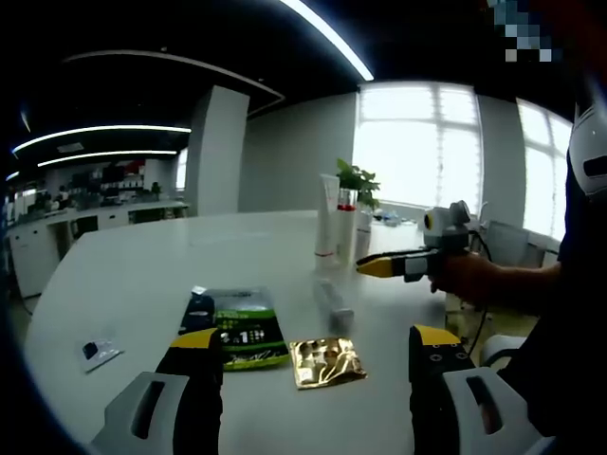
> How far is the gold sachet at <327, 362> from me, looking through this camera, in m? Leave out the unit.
0.162
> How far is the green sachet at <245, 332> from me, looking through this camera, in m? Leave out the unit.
0.193
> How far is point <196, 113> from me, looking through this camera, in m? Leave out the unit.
2.280
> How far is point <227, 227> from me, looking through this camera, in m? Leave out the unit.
0.750
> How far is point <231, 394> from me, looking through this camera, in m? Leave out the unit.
0.114
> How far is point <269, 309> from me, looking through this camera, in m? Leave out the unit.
0.245
